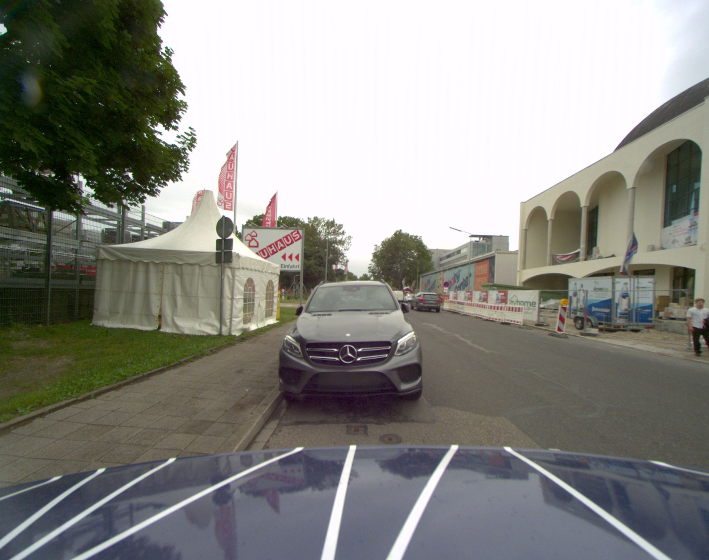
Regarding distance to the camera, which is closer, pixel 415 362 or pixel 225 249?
pixel 415 362

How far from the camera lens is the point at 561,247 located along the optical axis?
106 ft

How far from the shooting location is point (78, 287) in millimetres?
9594

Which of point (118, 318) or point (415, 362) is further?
point (118, 318)

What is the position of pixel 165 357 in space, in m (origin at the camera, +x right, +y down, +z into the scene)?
(-3.89, 1.60, 6.08)

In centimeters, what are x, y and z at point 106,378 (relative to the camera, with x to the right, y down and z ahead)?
(-390, 155, 463)

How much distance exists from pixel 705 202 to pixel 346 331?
21.2 metres

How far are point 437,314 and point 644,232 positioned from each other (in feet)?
47.9

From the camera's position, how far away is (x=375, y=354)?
11.4 feet

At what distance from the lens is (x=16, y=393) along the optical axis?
405 centimetres

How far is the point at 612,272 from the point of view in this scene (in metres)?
22.7

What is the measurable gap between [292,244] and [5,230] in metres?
13.5

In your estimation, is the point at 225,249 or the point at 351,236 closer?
the point at 225,249

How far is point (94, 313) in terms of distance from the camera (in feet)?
32.5

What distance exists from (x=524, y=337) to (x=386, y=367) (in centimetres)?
1067

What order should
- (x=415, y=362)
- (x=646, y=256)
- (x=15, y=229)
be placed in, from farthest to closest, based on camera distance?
(x=646, y=256) → (x=15, y=229) → (x=415, y=362)

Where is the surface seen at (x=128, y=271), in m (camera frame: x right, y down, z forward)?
(-6.36, -0.23, 8.45)

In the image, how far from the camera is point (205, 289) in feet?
27.3

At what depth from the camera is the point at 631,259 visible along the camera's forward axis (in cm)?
1925

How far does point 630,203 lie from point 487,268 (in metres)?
22.2

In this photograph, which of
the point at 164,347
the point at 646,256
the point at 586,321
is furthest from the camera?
the point at 646,256

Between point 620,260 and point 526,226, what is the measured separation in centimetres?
1291

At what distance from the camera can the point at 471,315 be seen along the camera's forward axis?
22.0 m
